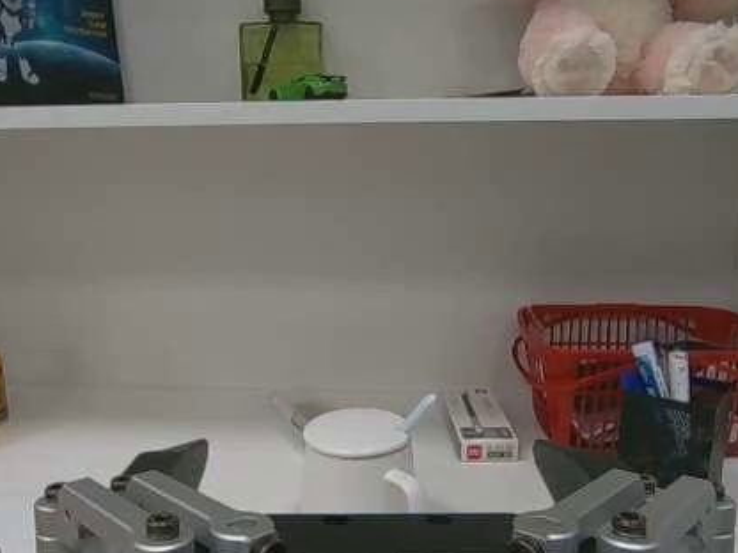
Input: how far away is the point at column 185, row 342 from the camera in this shot
Output: Approx. 0.872 m
Input: the depth at the point at column 662, row 401?
Output: Approx. 0.572 m
Input: depth from camera for the point at column 543, row 314
Output: Approx. 0.831 m
Input: Distance from the point at column 82, row 101 to the point at column 627, row 66?
Output: Approx. 0.547 m
Input: Is it the case that the point at column 444, row 77 lies farther from the camera than the point at column 627, row 66? True or false?
Output: True
Input: Quick one: depth of the point at column 82, row 101?
Output: Approx. 0.736 m
Input: At what distance from the camera does the point at column 343, row 149 appear?
Output: Approx. 0.815 m
